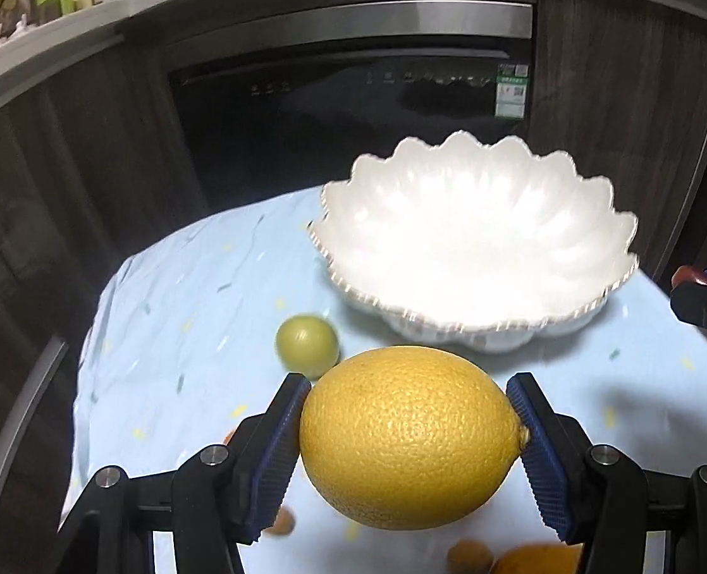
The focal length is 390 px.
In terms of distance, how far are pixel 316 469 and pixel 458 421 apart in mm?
36

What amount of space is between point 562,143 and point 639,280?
29.6cm

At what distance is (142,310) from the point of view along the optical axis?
0.37 meters

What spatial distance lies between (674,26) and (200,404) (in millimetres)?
722

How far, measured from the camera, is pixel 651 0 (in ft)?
0.97

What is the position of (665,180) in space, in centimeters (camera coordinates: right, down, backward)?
(51.3, -18.0, -47.5)

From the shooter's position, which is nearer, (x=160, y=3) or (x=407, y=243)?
(x=407, y=243)

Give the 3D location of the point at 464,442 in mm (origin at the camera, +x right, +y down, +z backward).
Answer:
(23, 33, -76)

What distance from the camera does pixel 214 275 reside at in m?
0.40

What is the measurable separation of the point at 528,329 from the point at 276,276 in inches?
9.93

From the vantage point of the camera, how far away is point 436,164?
415 millimetres

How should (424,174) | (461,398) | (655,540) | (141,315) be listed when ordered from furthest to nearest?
(424,174), (141,315), (655,540), (461,398)

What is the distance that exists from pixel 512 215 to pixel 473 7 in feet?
0.95

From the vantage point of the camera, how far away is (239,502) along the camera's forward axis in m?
0.07

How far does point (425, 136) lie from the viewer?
1.816 feet

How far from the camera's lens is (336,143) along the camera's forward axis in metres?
0.60

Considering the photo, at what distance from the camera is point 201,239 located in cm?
45.0

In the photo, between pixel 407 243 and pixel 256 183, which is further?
pixel 256 183

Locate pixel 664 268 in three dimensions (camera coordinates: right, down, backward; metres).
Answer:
(0.617, -0.035, -0.593)

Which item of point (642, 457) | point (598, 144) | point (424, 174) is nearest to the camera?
point (642, 457)

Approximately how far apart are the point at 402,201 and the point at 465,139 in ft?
0.36

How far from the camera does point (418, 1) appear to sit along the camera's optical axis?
0.41 meters
